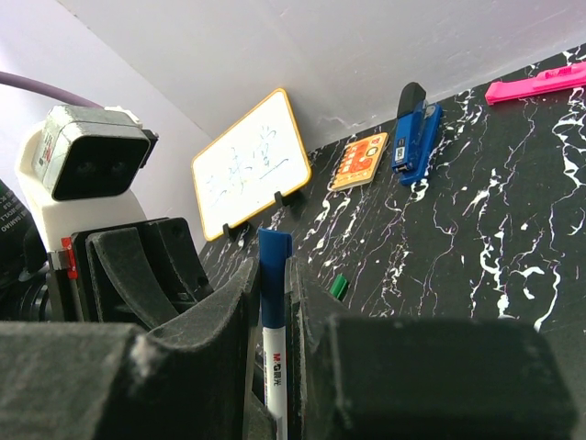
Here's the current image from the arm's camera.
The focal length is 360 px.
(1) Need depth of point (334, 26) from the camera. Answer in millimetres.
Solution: 554 mm.
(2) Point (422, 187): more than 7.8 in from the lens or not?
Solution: Yes.
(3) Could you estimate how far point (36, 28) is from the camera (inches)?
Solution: 28.7 in.
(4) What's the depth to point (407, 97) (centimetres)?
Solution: 49.8 cm.
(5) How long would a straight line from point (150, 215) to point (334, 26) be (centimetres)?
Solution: 55.4 cm.
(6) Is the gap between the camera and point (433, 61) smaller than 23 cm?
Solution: No.
